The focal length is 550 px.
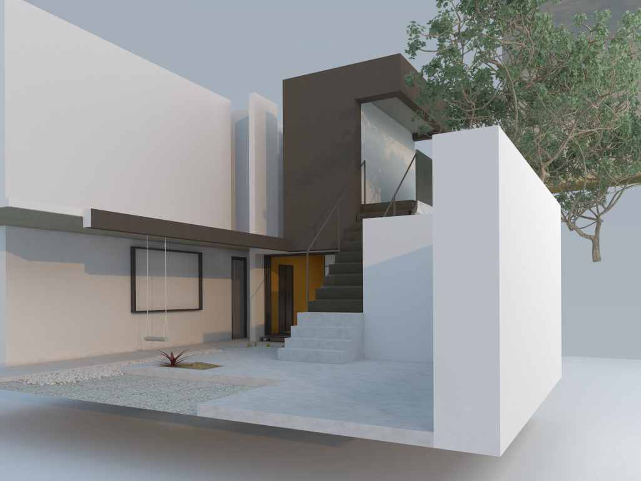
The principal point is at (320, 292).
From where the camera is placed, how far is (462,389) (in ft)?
13.3

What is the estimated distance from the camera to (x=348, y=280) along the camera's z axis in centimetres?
976

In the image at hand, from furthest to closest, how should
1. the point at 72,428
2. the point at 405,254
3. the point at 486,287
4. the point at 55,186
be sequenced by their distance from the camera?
1. the point at 55,186
2. the point at 405,254
3. the point at 72,428
4. the point at 486,287

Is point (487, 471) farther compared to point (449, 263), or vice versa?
point (487, 471)

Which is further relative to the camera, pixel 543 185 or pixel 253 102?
pixel 253 102

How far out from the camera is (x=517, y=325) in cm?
459

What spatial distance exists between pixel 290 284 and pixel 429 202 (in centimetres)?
431

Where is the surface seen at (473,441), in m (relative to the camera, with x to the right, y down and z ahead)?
(1.11, 1.08, 4.02)

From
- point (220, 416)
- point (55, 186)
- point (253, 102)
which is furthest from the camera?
point (253, 102)

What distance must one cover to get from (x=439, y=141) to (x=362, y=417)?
7.61 ft

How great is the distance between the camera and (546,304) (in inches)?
246

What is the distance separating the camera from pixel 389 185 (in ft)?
42.4

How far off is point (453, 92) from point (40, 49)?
681cm

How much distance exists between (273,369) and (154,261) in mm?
4753

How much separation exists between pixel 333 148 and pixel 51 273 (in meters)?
5.92

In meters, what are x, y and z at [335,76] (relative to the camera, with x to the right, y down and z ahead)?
(0.31, -4.51, 11.50)

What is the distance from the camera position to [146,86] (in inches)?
436

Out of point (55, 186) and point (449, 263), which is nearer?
point (449, 263)

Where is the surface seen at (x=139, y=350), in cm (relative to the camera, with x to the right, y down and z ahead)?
(-356, 113, 1087)

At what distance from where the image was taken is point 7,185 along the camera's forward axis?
8.58 metres

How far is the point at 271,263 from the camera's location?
13.5 metres

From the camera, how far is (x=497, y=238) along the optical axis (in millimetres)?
3936

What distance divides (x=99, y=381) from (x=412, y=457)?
13.9ft
